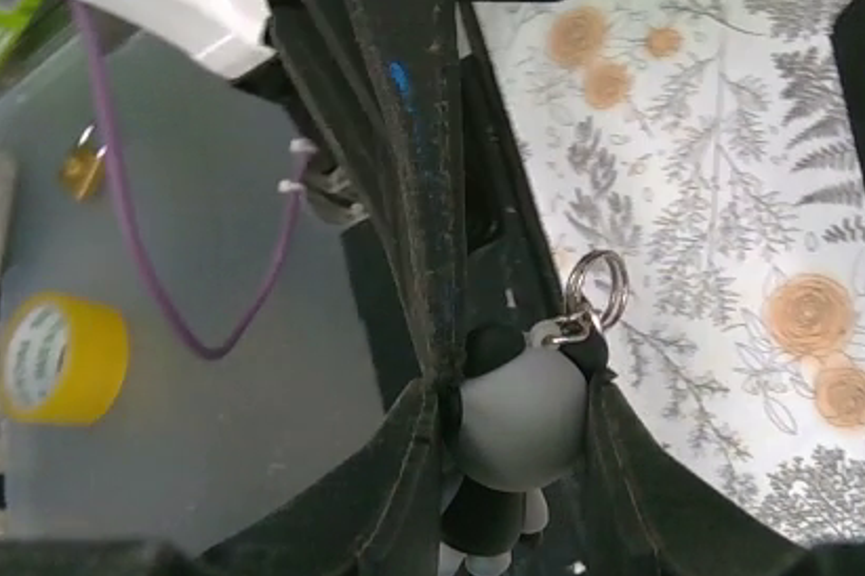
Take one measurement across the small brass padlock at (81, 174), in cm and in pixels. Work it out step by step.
Physical size ≈ 4.8 cm
Edge pixels: (72, 193), (97, 143)
Apparent size = √((97 - 72)² + (193 - 143)²) = 56 px
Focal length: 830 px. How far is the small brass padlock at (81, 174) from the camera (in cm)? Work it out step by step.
Depth = focal length × physical size / apparent size = 830 × 4.8 / 56 = 71.1 cm
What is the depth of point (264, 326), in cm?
56.3
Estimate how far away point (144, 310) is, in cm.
63.0
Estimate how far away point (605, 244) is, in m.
0.45
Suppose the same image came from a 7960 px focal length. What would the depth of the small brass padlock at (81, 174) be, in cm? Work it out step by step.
Depth = focal length × physical size / apparent size = 7960 × 4.8 / 56 = 682.3 cm
